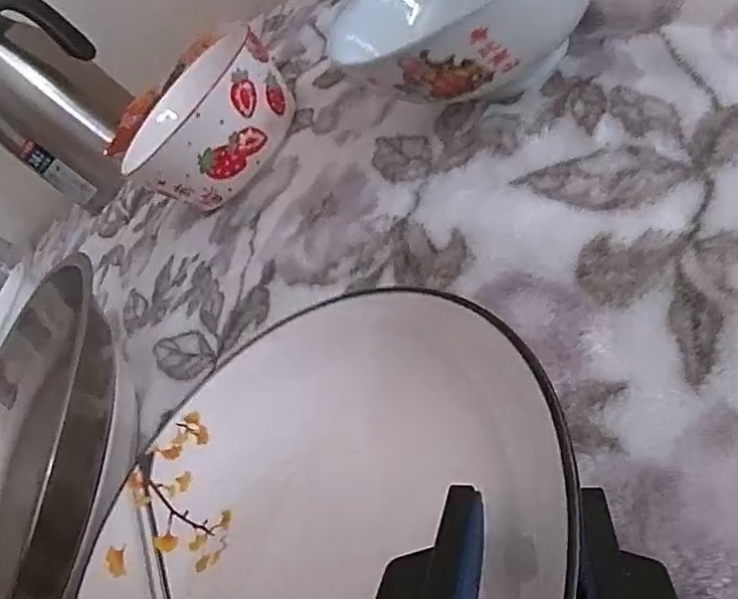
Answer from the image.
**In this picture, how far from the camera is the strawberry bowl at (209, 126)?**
Close to 31.0 cm.

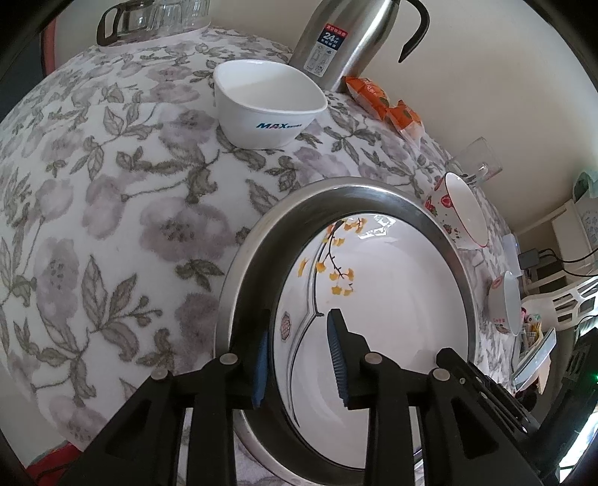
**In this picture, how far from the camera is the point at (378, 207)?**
Close to 16.4 cm.

